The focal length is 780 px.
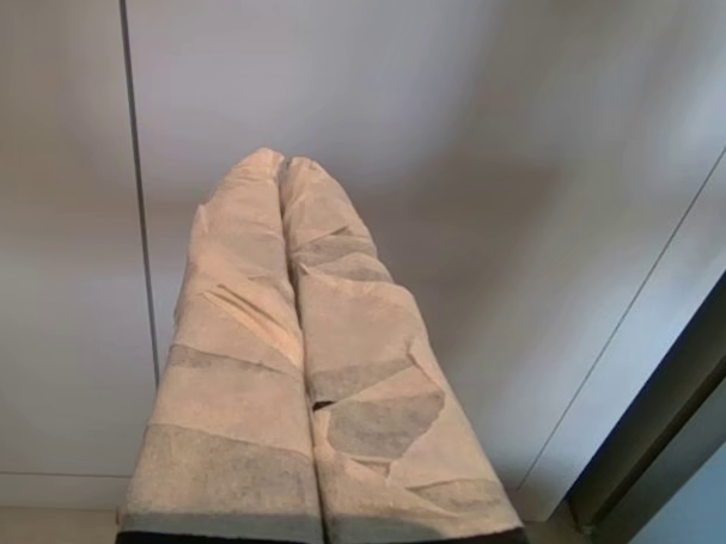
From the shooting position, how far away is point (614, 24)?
549 mm

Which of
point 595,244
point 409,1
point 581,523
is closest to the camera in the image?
point 409,1

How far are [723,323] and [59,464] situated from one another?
0.74 metres

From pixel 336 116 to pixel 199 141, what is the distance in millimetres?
104

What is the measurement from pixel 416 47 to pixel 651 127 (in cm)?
20.0

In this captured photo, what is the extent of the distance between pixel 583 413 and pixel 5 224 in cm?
66.4

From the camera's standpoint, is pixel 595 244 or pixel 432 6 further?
pixel 595 244

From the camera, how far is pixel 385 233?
67.5 centimetres

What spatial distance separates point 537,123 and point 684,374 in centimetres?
40.5

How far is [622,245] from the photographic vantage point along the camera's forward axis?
0.73 metres

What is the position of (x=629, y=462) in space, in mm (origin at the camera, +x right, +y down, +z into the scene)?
(303, 221, 1003)

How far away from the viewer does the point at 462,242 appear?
696mm

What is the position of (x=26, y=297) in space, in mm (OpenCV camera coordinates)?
(-308, 24, 673)

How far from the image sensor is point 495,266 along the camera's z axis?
727mm

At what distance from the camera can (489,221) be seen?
68.2cm

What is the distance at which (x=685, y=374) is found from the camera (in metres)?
0.89

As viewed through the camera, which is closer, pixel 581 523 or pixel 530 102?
pixel 530 102

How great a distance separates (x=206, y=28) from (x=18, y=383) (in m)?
0.47

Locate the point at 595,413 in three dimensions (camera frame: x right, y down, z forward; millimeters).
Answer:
(251, 156, 947)

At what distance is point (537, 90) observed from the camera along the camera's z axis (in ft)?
1.91

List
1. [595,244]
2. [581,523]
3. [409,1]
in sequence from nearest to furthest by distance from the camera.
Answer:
[409,1], [595,244], [581,523]

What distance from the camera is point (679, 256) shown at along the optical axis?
2.458ft

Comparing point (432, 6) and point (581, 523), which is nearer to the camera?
point (432, 6)
